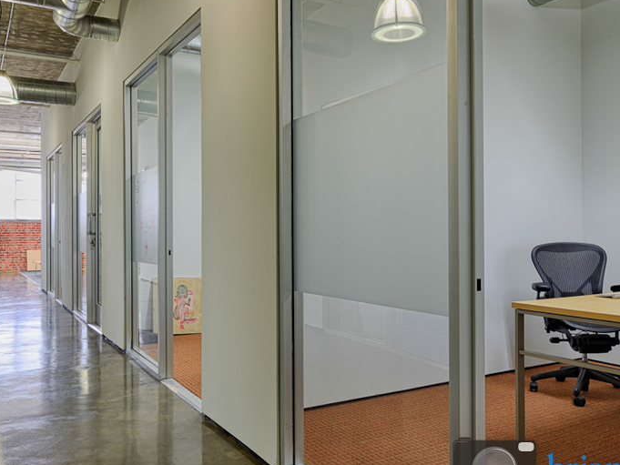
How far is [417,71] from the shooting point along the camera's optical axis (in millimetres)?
2050

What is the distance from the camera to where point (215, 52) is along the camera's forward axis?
367cm

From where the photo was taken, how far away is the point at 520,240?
16.3ft

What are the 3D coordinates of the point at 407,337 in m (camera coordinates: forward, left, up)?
(2.29, -0.38, -0.41)

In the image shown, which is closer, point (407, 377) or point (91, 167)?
point (407, 377)

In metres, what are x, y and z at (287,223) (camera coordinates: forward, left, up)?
(2.87, 0.11, 0.04)

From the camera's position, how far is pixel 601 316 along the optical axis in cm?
282

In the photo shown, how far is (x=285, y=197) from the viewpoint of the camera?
9.35 ft

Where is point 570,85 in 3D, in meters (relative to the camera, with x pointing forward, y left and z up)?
(5.28, -2.39, 1.36)

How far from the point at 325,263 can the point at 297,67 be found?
3.19 feet

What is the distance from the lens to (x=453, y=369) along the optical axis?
1.89 m

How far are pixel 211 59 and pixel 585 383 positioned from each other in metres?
3.45

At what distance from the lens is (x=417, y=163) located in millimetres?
2032

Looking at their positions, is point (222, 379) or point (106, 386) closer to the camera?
point (222, 379)

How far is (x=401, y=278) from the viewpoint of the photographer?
6.94 feet

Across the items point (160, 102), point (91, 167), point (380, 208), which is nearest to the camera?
point (380, 208)

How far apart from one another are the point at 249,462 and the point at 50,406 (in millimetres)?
1842

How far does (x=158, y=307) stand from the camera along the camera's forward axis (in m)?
4.70

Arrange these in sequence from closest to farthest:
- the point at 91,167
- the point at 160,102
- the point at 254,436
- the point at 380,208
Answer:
1. the point at 380,208
2. the point at 254,436
3. the point at 160,102
4. the point at 91,167

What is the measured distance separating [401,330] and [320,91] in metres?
1.14

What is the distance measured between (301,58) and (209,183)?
46.6 inches

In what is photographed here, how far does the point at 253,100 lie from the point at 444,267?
5.35 feet

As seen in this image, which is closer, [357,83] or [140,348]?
[357,83]
